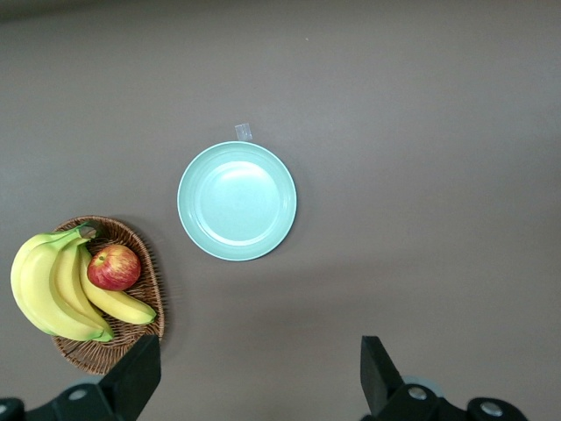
lateral offset of the mint-green plate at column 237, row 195 from the gripper fingers?
a: right: 69 mm b: left: 69 mm
Answer:
b: left: 69 mm
For alignment with the mint-green plate, how much vertical motion in the tool frame does the gripper need?
a: up: 58 mm b: down: 58 mm
Answer:
a: up: 58 mm
Where does the red-yellow apple sit laterally compared with the fingertips?
a: left: 254 mm b: right: 254 mm
Answer:
a: left: 254 mm
